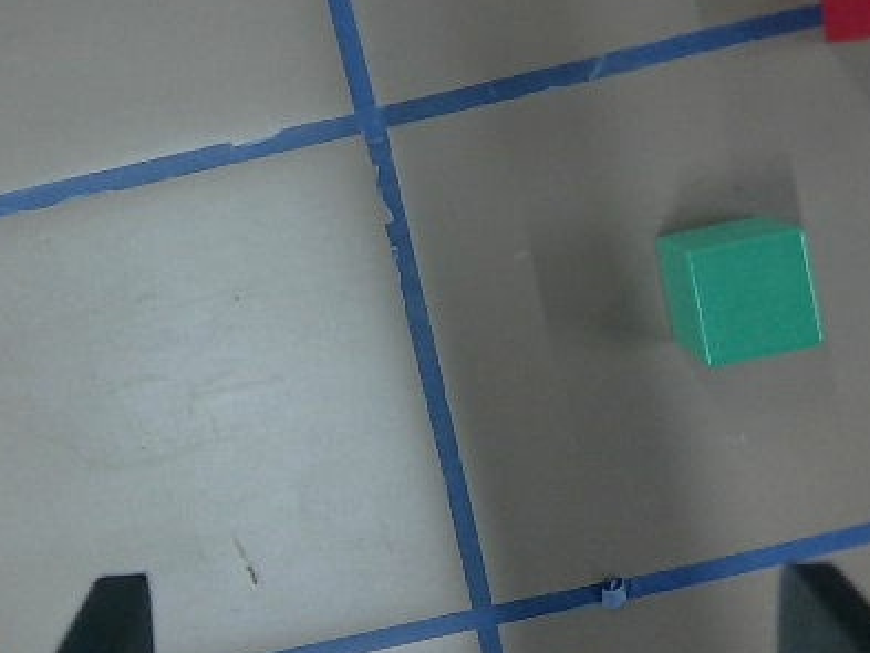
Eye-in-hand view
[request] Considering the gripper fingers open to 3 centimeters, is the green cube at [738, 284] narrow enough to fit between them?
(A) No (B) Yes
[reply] (A) No
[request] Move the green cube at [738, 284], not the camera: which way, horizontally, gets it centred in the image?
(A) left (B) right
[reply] (A) left
